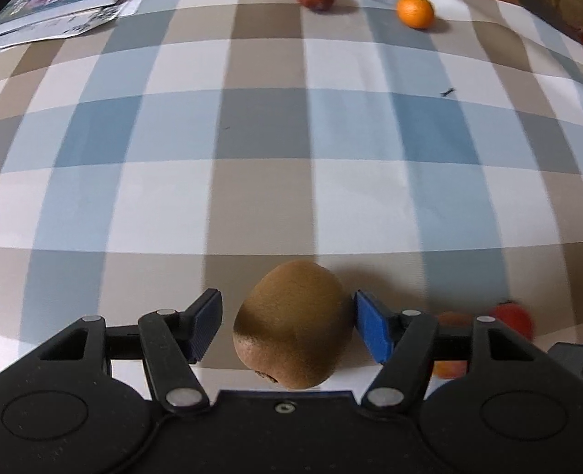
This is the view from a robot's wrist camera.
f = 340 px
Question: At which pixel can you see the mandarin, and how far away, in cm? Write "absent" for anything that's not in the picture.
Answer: [415, 11], 26.2 centimeters

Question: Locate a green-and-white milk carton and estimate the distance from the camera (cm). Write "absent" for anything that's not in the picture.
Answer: absent

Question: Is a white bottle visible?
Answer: no

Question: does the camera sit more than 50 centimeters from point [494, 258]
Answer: no

